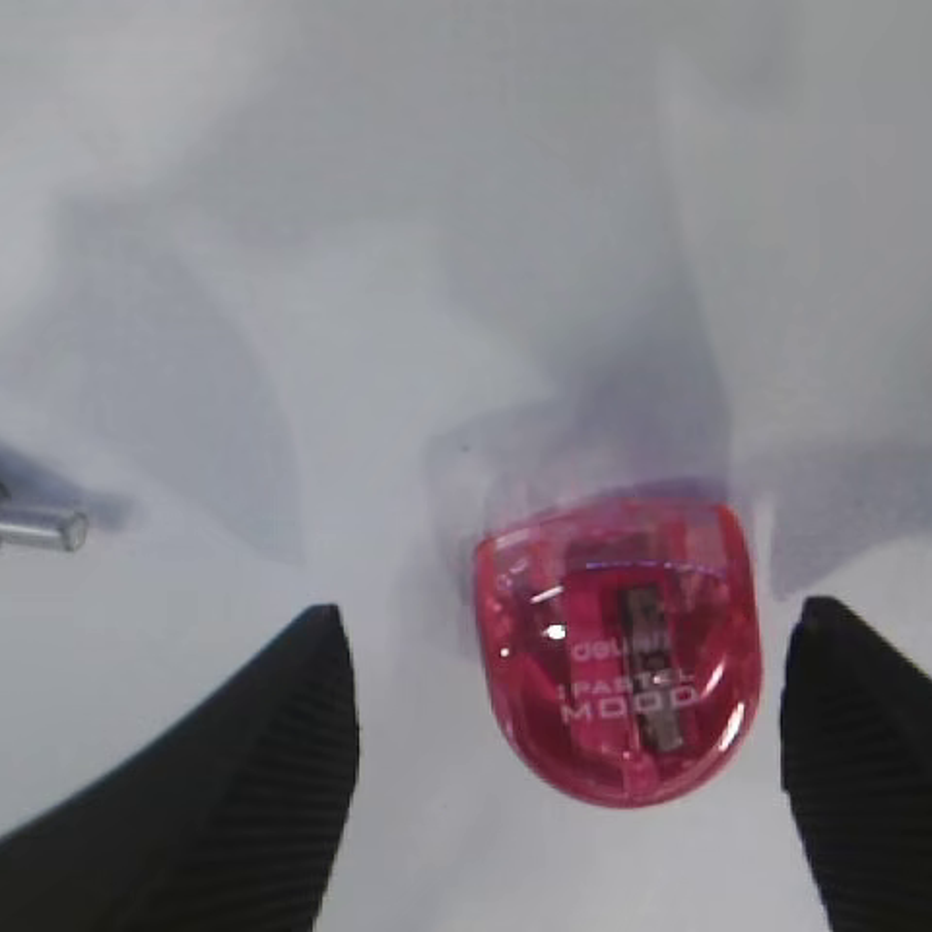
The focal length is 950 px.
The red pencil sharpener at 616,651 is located 0.7 cm from the end effector's fingertips.
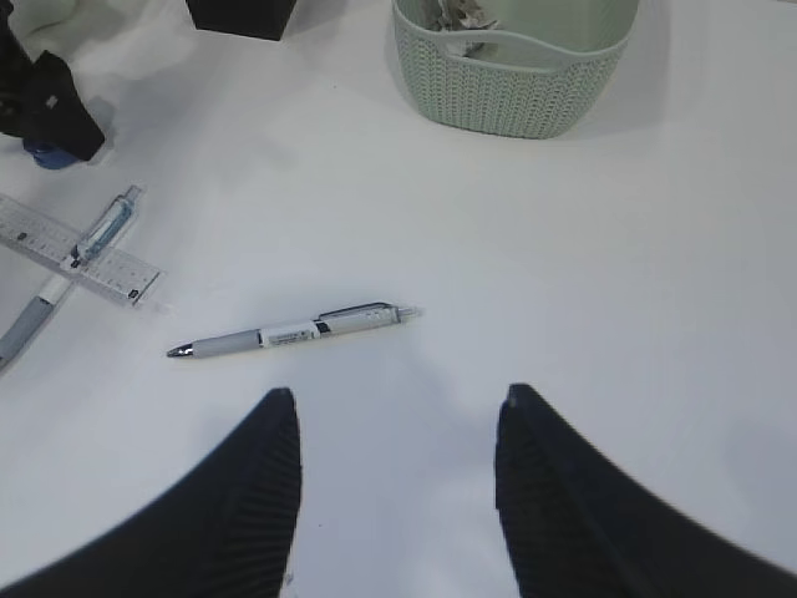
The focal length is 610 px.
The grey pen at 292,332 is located 25.2 cm from the end effector's fingertips.
